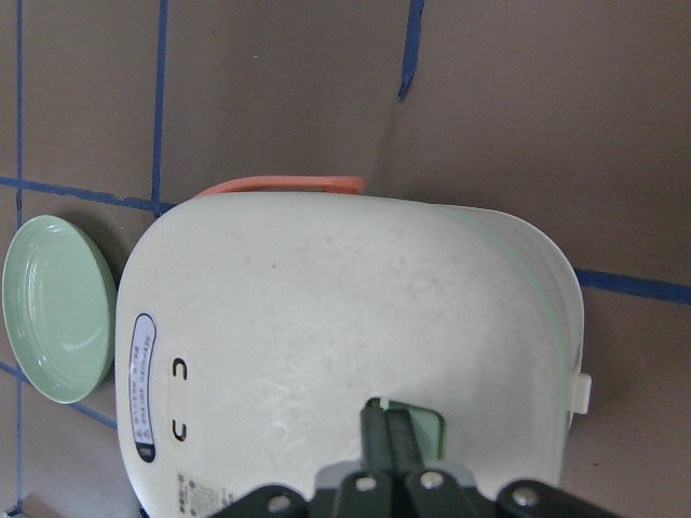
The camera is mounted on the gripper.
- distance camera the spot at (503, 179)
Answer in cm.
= 31.2
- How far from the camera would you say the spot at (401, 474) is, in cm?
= 12.1
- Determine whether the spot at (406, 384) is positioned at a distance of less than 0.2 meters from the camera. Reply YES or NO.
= YES.
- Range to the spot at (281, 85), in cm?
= 38.9
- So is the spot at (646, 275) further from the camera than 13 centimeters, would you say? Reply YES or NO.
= YES.
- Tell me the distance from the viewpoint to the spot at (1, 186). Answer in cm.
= 61.0
